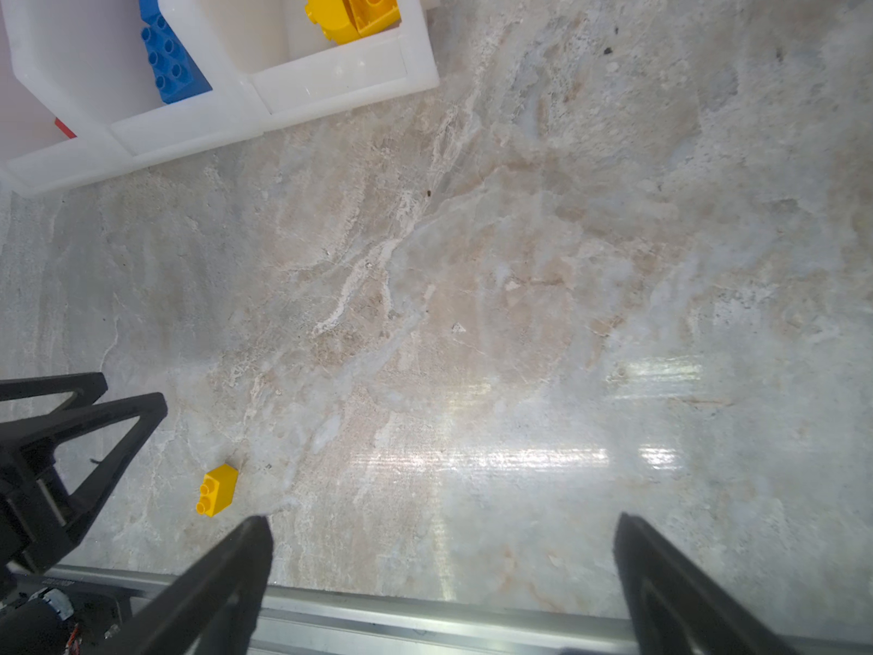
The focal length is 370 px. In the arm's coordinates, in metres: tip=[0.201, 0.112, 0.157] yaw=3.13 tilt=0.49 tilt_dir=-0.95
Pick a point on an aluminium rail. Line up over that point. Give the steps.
Aluminium rail: pixel (457, 613)
Going straight down, the gripper lands at: (512, 393)
Gap right in the image ≈ -0.037 m
Gap up in the image ≈ -0.152 m
Image right, in the arm's axes = (cos(yaw), sin(yaw)) = (cos(3.13), sin(3.13)) = (-1.000, 0.012)
Image up, in the arm's axes = (-sin(yaw), cos(yaw)) = (-0.012, -1.000)
Move = gap right · image right + gap up · image up = -0.037 · (-1.000, 0.012) + (-0.152) · (-0.012, -1.000) = (0.039, 0.152) m
Target = tip + move = (0.201, 0.112) + (0.039, 0.152) = (0.240, 0.264) m
Length of the move = √(0.039² + 0.152²) = 0.157 m
Already lined up (within 0.02 m)? 0.157 ≥ 0.02, so no
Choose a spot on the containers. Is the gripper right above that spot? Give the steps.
Containers: pixel (338, 81)
Going straight down, the gripper lands at: (512, 393)
Gap right in the image ≈ -0.095 m
Gap up in the image ≈ 0.172 m
Image right, in the arm's axes = (cos(yaw), sin(yaw)) = (cos(3.13), sin(3.13)) = (-1.000, 0.012)
Image up, in the arm's axes = (-sin(yaw), cos(yaw)) = (-0.012, -1.000)
Move = gap right · image right + gap up · image up = -0.095 · (-1.000, 0.012) + 0.172 · (-0.012, -1.000) = (0.093, -0.173) m
Target = tip + move = (0.201, 0.112) + (0.093, -0.173) = (0.294, -0.061) m
Length of the move = √(0.093² + (-0.173)²) = 0.196 m
Lined up (within 0.02 m)? 0.196 ≥ 0.02, so no
